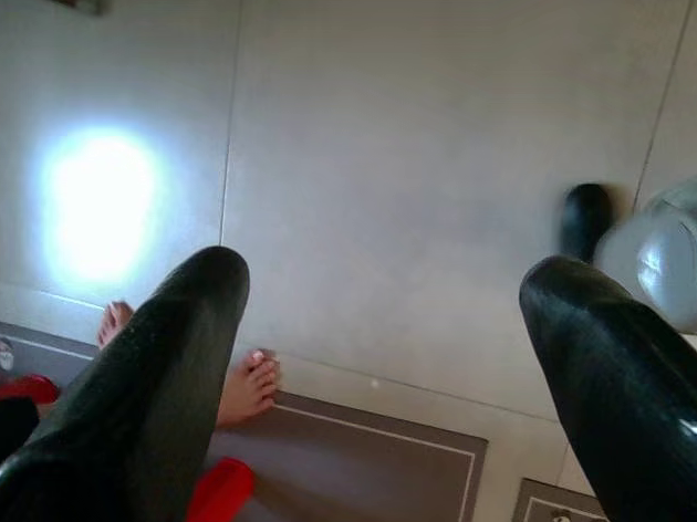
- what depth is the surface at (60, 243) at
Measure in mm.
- 764 millimetres.
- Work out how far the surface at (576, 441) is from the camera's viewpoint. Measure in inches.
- 3.1 inches.
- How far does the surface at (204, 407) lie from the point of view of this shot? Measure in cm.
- 7.5 centimetres.
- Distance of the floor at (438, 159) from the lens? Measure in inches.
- 23.0 inches.
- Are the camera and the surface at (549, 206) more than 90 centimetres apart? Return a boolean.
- False
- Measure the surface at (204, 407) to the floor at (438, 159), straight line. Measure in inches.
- 21.7 inches.
